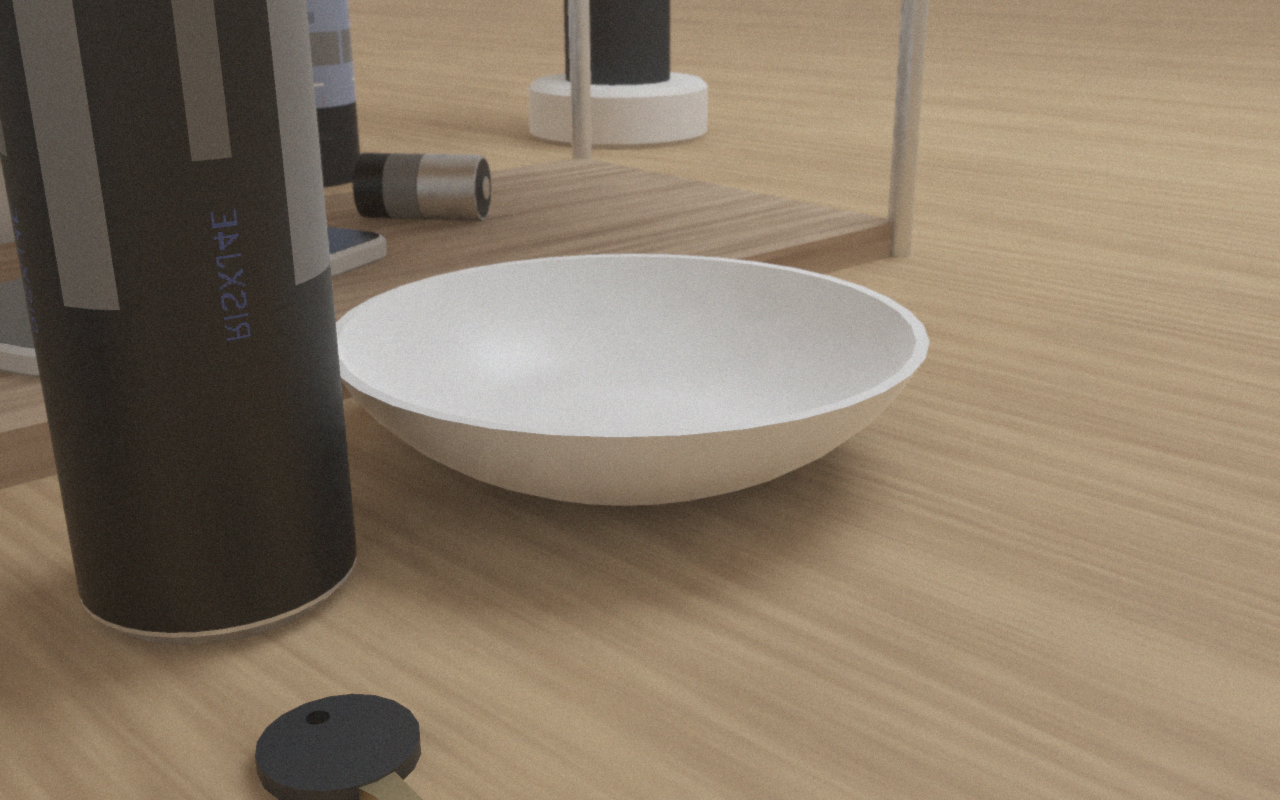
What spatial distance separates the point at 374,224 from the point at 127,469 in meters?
0.298

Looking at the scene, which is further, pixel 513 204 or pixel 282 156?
pixel 513 204

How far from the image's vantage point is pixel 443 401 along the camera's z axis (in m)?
0.329

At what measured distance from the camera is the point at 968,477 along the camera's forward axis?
1.001ft

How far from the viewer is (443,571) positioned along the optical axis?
262 millimetres

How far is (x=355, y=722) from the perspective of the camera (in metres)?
0.207

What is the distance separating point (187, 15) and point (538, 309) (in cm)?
18.0

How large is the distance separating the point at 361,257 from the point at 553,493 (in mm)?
197

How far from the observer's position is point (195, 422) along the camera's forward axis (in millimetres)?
217

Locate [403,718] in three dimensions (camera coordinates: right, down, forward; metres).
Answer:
(-0.039, 0.052, 0.208)

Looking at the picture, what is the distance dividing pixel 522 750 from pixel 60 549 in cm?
12.7

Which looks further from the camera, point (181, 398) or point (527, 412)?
point (527, 412)

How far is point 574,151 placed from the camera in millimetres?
644

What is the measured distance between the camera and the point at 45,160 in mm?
202

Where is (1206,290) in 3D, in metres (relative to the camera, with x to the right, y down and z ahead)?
(0.205, -0.040, 0.460)

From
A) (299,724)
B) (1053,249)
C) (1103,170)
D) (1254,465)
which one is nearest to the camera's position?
(299,724)

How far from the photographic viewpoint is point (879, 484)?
302 mm
